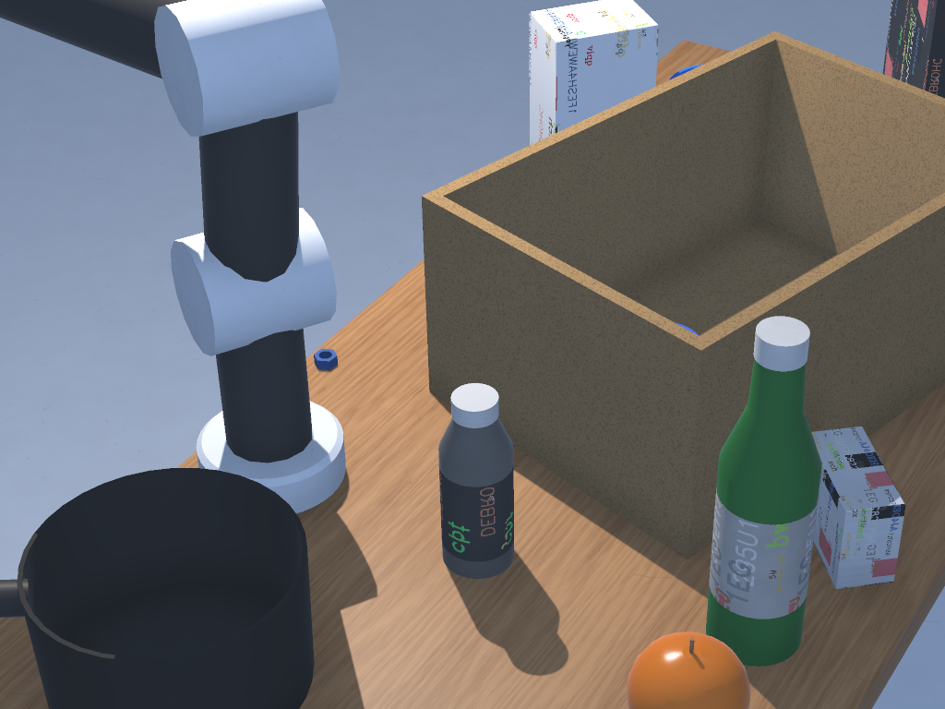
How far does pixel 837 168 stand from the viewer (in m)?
1.458

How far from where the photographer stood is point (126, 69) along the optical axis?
3353mm

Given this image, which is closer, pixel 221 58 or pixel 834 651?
pixel 221 58

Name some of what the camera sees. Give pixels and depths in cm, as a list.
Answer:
- nut (326, 359): 137.8 cm
- box (856, 510): 113.3 cm

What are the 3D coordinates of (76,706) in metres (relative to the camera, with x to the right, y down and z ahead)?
(-0.229, 0.203, 1.039)

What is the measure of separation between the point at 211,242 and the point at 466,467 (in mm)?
214

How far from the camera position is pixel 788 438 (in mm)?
1027

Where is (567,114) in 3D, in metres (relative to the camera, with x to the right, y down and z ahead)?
(0.079, -0.201, 1.511)

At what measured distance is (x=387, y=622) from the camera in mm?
1153

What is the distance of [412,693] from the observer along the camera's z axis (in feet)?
3.614

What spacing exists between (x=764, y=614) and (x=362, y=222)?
1867 mm

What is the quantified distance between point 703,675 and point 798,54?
60.7cm

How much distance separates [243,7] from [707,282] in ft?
1.837

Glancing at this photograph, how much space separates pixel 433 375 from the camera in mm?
1341

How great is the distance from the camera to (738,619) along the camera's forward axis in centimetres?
109.8

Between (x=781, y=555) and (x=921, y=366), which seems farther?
(x=921, y=366)

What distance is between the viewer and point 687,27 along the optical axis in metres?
3.457

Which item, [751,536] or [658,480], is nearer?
[751,536]
